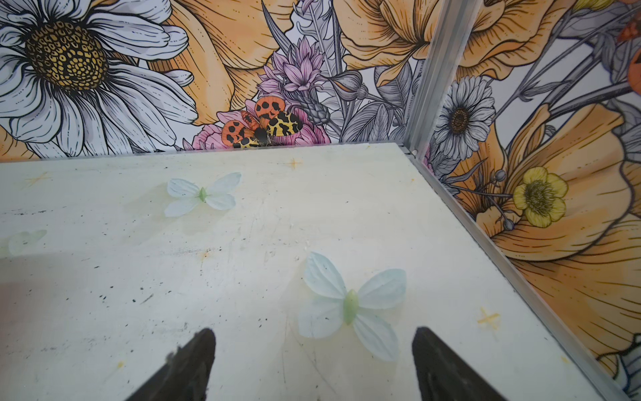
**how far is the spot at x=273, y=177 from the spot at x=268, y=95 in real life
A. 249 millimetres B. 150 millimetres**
B

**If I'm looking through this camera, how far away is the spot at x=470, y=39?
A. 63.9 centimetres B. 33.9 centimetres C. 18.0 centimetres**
B

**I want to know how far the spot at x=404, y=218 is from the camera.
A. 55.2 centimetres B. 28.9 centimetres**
B

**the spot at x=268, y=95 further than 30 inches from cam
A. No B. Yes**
A

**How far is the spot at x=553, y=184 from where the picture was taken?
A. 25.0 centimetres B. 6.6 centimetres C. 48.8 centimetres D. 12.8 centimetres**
A

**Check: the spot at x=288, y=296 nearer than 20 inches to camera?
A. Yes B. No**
A

